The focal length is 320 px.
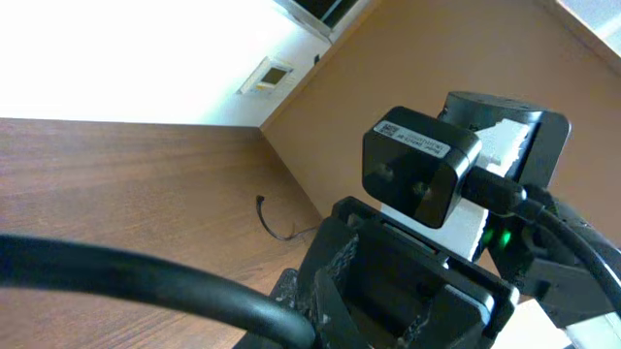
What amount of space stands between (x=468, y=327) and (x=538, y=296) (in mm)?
116

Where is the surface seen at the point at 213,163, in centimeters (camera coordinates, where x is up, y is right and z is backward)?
(3.0, -24.8, -80.6)

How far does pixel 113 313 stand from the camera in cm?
43.7

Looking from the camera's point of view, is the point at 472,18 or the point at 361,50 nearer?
the point at 472,18

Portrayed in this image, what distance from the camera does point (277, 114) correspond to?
108.5 cm

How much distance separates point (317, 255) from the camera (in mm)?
153

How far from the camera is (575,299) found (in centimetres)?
19.7

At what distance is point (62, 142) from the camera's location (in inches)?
21.40

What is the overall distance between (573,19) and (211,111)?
854 mm

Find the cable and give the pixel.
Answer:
(146, 276)

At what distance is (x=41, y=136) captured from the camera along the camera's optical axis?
0.524m

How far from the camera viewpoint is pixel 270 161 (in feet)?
3.338

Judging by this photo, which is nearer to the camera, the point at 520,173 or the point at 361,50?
the point at 520,173

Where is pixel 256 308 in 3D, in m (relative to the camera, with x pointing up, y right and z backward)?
(-0.025, -0.010, -0.058)

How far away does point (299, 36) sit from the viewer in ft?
2.664

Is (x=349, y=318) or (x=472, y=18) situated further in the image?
(x=472, y=18)

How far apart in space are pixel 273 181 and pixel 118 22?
566mm

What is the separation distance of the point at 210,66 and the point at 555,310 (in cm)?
70.6
